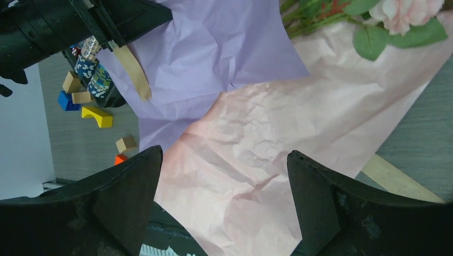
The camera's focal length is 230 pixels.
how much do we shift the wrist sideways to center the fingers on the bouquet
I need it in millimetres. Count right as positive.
+152

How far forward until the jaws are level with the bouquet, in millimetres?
117

